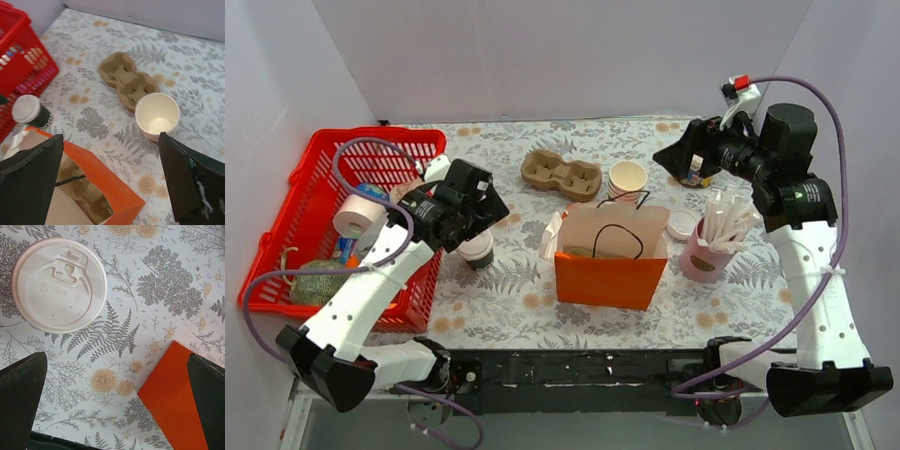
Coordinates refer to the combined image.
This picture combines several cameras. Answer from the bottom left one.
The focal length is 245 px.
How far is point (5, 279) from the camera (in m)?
0.312
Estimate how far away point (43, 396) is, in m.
0.362
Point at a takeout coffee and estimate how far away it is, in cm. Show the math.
Pixel: (59, 285)
Opposite edges: (59, 238), (59, 333)
Span in the image = 333 - 238 = 95 px
True span ≈ 8.6 cm
Depth = focal length * true span / span in the image = 245 * 8.6 / 95 = 22.2 cm
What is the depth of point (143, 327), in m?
0.383
